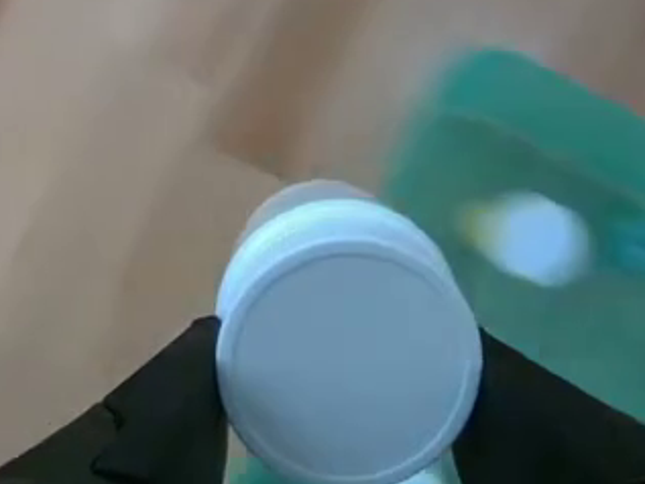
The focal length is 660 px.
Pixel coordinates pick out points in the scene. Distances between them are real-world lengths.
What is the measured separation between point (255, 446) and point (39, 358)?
22.1cm

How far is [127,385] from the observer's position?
0.256 feet

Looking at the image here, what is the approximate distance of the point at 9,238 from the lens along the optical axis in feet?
0.894

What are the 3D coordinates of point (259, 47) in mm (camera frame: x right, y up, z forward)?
(-26, 79, 267)

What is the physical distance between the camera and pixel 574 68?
0.883 ft

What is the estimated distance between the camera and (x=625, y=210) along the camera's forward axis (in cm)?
27.4

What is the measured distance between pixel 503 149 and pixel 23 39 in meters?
0.203

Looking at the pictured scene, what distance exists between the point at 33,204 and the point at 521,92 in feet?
0.679

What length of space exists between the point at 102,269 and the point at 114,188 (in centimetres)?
3.5

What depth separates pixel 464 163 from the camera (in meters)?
0.272

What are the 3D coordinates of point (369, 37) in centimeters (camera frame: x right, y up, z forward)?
(1.8, 8.3, 26.7)

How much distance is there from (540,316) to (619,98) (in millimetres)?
93

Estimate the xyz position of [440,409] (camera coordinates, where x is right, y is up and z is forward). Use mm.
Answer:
(15, -22, 88)

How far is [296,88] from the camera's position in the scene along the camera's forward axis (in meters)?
0.269

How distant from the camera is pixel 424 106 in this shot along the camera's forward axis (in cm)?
27.0

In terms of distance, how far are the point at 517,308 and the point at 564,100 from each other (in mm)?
86

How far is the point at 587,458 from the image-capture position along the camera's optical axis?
67 millimetres

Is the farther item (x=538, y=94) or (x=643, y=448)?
(x=538, y=94)

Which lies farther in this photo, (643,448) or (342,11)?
(342,11)

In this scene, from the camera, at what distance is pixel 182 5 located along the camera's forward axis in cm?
26.5

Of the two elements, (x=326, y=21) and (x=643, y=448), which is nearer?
(x=643, y=448)
